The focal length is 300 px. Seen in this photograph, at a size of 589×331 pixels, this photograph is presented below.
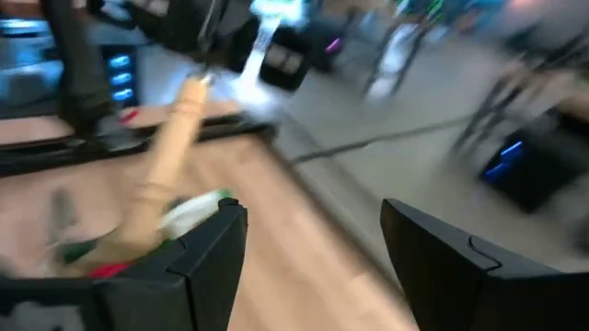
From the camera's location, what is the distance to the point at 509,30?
13.432 ft

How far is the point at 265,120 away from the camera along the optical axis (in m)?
0.802

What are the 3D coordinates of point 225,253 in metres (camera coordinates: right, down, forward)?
(-0.018, 0.024, 0.079)

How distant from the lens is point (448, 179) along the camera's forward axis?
96.37 inches

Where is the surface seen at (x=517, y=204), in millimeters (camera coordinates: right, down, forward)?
(1802, 335, 2381)

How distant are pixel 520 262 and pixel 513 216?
277.3cm

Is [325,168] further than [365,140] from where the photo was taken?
No

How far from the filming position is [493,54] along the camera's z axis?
14.040 feet

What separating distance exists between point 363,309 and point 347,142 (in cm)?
208.4

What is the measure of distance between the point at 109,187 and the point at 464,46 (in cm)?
526.2

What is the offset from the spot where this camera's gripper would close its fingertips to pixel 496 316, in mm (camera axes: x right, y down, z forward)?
(28, 11, -53)

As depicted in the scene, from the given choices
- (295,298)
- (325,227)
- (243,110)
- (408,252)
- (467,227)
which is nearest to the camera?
(408,252)

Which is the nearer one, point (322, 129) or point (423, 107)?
point (322, 129)

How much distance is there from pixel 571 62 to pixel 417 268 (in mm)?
3517

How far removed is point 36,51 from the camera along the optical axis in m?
2.147

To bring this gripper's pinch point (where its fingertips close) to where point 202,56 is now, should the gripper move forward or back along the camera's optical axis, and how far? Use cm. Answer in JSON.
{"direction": "forward", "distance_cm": 11.5}

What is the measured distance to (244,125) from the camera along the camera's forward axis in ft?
2.570

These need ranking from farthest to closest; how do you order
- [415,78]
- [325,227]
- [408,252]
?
1. [415,78]
2. [325,227]
3. [408,252]

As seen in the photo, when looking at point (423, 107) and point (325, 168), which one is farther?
point (423, 107)

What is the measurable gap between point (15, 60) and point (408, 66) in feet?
12.066

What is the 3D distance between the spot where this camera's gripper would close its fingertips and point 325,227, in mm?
508

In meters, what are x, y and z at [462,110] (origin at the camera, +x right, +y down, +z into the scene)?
(2.080, -0.638, 3.656)

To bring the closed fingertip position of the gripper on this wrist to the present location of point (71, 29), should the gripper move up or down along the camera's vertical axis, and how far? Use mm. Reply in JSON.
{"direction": "up", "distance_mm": 228}

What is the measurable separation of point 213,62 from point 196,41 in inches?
0.78

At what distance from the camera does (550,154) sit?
213.9 cm

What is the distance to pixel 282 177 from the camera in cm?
68.8

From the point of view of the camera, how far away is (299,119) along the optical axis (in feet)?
8.562
